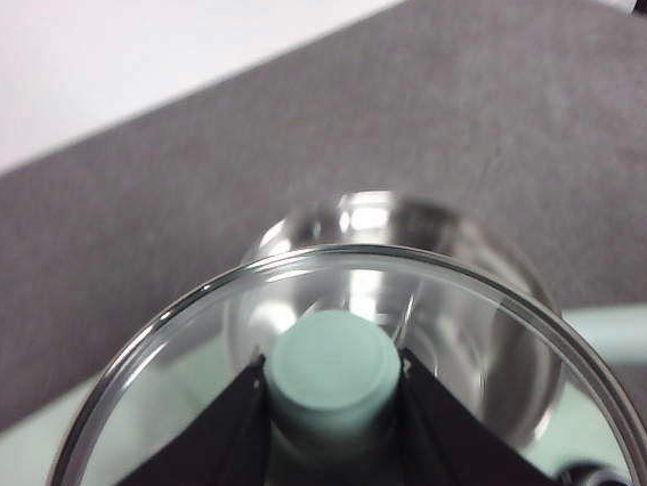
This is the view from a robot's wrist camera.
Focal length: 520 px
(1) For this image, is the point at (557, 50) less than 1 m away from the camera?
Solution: yes
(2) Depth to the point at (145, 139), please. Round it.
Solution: 0.53 m
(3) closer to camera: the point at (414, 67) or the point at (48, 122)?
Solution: the point at (48, 122)
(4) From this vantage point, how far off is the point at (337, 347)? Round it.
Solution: 0.11 m
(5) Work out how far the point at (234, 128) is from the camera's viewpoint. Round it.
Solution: 0.54 m
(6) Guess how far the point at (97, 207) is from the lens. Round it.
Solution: 0.47 m
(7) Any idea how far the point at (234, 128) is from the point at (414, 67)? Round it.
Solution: 0.23 m
